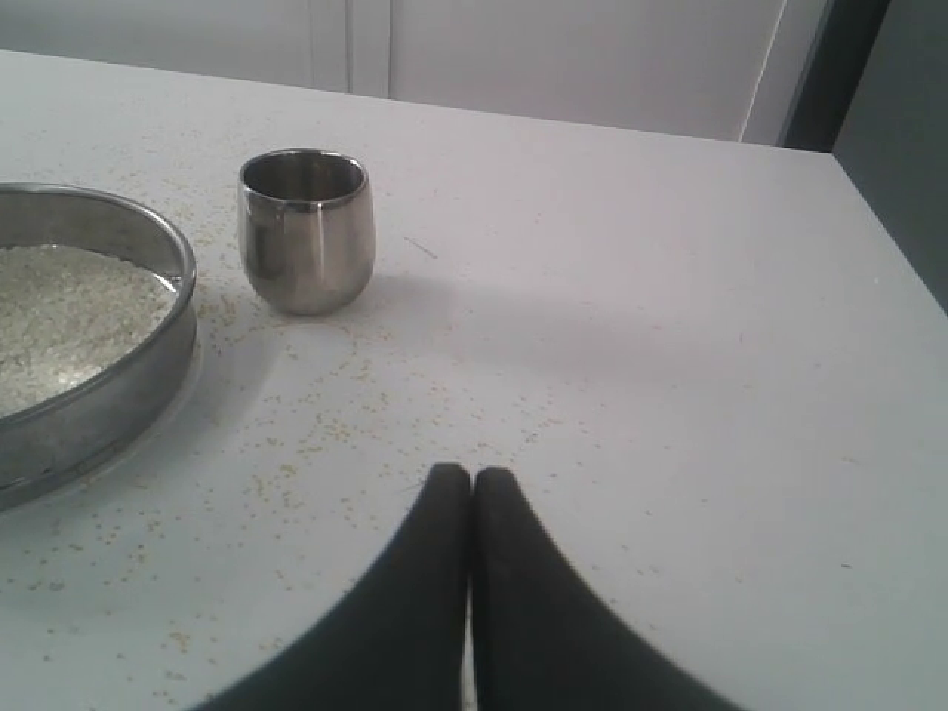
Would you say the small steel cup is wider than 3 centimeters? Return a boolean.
true
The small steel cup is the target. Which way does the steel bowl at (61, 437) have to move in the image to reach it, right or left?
right
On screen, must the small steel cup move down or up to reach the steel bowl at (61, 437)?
down
